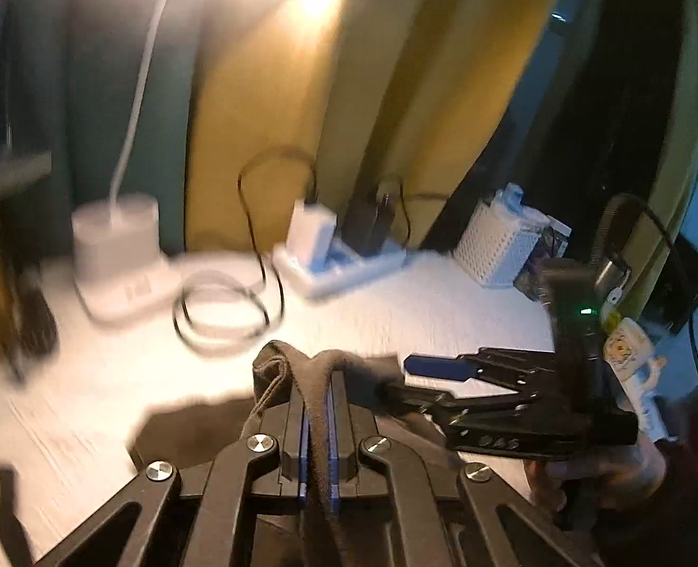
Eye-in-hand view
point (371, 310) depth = 37 cm
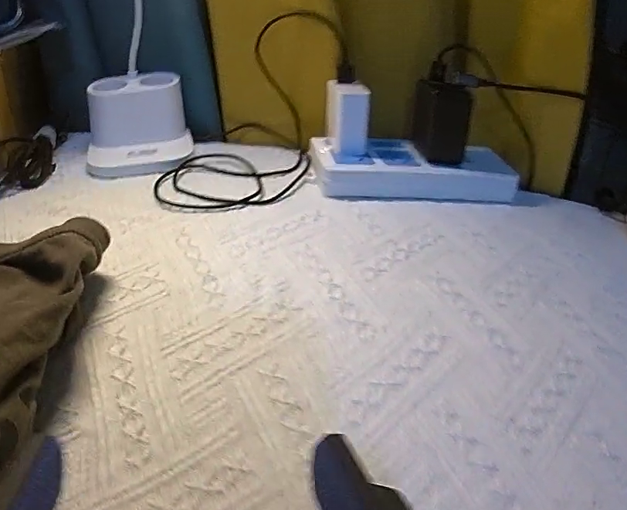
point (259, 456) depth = 19 cm
